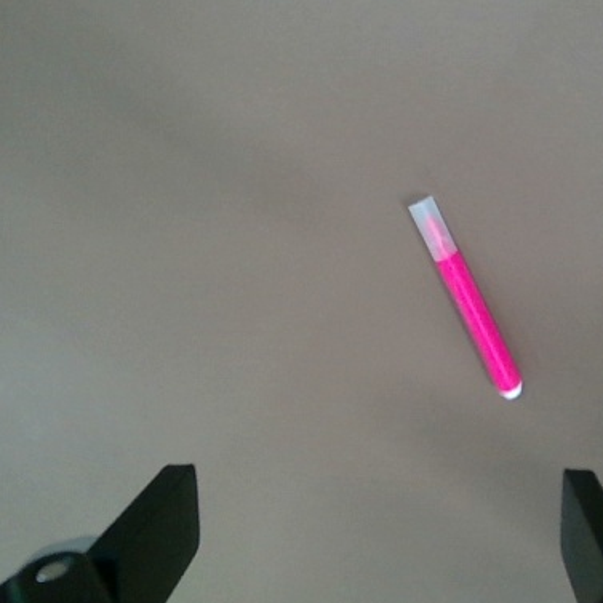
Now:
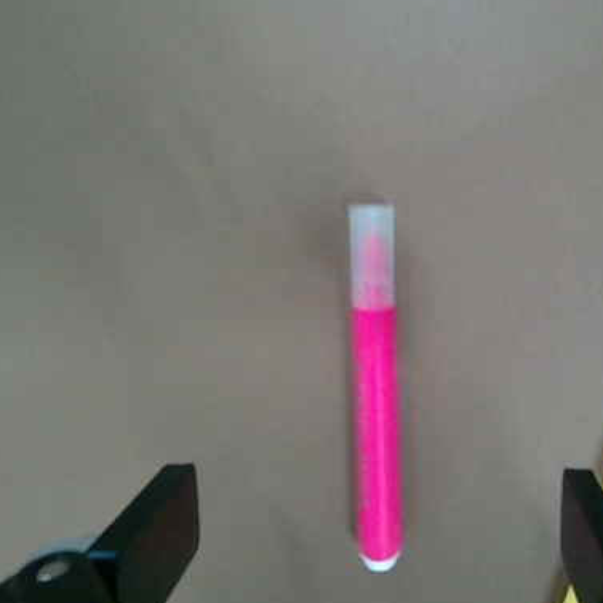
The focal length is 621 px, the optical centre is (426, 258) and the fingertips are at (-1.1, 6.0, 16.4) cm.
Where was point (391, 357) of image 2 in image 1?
[467, 280]
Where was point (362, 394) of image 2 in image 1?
[460, 307]
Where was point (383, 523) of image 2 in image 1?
[503, 371]
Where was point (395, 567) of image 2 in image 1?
[524, 392]
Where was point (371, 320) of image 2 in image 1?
[447, 265]
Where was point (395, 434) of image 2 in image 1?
[489, 321]
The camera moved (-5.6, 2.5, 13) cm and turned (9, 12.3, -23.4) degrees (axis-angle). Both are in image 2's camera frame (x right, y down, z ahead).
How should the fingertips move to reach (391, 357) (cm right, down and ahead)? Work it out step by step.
In image 1: (467, 280)
Lens distortion: small
Corrected for the turn = (467, 280) rotated by (-9, -12.3, 23.4) degrees = (303, 365)
Disparity in x = 303 − 391 = -88 px
Pixels from centre = 303 − 426 = -123 px
Depth = (focal length × move right − pixels from centre × move ahead) ÷ disparity = (621 × (-5.6) − (-123) × 13) ÷ (-88) = (-3477.6 − (-1599)) ÷ (-88) = -1878.6 ÷ (-88) = 21.3 cm
Right of the camera = (x − centre x) × depth ÷ focal length = (391 − 426) × 21.3 ÷ 621 = -1.2 cm
Down from the camera = (y − centre y) × depth ÷ focal length = (357 − 258) × 21.3 ÷ 621 = 3.4 cm
From the fingertips = (right, down, depth) − fingertips = (-1.2, 3.4, 21.3) − (-1.1, 6.0, 16.4) = (-0.1, -2.6, 4.9) cm
Between the fingers? no
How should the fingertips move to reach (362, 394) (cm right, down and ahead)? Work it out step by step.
In image 1: (460, 307)
Lens distortion: small
Corrected for the turn = (460, 307) rotated by (-9, -12.3, 23.4) degrees = (285, 389)
Disparity in x = 285 − 362 = -77 px
Pixels from centre = 285 − 426 = -141 px
Depth = (focal length × move right − pixels from centre × move ahead) ÷ disparity = (621 × (-5.6) − (-141) × 13) ÷ (-77) = (-3477.6 − (-1833)) ÷ (-77) = -1644.6 ÷ (-77) = 21.4 cm
Right of the camera = (x − centre x) × depth ÷ focal length = (362 − 426) × 21.4 ÷ 621 = -2.2 cm
Down from the camera = (y − centre y) × depth ÷ focal length = (394 − 258) × 21.4 ÷ 621 = 4.7 cm
From the fingertips = (right, down, depth) − fingertips = (-2.2, 4.7, 21.4) − (-1.1, 6.0, 16.4) = (-1.1, -1.3, 5.0) cm
Between the fingers? no
